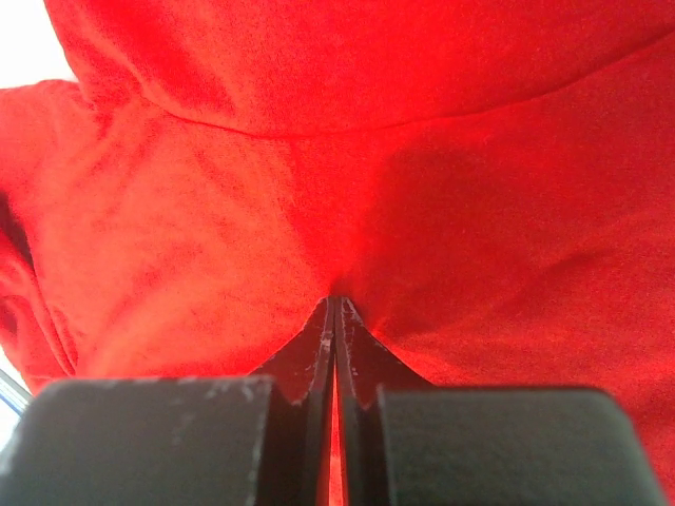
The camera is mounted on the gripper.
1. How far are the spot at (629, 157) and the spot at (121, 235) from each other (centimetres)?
21.4 centimetres.
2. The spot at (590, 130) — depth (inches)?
4.2 inches.
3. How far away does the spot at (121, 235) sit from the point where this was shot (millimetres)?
209 millimetres.
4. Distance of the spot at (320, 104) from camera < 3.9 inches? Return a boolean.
False
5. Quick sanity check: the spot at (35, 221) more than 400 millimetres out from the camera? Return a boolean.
False
